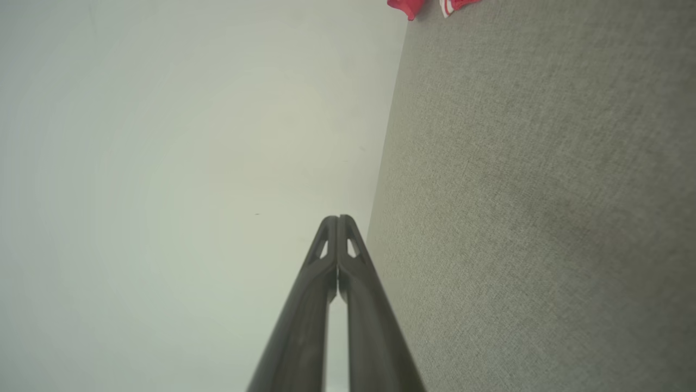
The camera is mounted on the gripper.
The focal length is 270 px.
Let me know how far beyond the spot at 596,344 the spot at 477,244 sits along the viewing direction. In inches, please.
3.0 inches
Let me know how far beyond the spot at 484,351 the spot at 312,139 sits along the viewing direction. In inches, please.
16.4 inches
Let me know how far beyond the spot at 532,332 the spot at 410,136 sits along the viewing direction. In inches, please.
7.3 inches
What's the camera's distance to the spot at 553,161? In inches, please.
5.4 inches
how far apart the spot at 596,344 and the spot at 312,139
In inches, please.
22.3 inches
